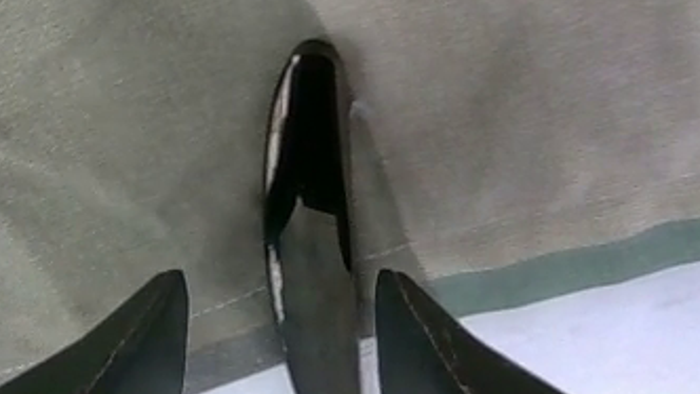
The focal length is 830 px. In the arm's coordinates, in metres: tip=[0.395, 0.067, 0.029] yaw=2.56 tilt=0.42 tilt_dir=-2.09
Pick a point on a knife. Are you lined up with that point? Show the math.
Knife: pixel (308, 228)
Where the gripper would land: (278, 266)
Gap right in the image ≈ 0.005 m
Gap up in the image ≈ 0.008 m
Image right, in the arm's axes = (cos(yaw), sin(yaw)) = (cos(2.56), sin(2.56)) = (-0.836, 0.549)
Image up, in the arm's axes = (-sin(yaw), cos(yaw)) = (-0.549, -0.836)
Move = gap right · image right + gap up · image up = 0.005 · (-0.836, 0.549) + 0.008 · (-0.549, -0.836) = (-0.009, -0.004) m
Goal = tip + move = (0.395, 0.067) + (-0.009, -0.004) = (0.386, 0.063) m
Distance to move = √((-0.009)² + (-0.004)²) = 0.010 m
Lined up (within 0.02 m)? 0.010 < 0.02, so yes
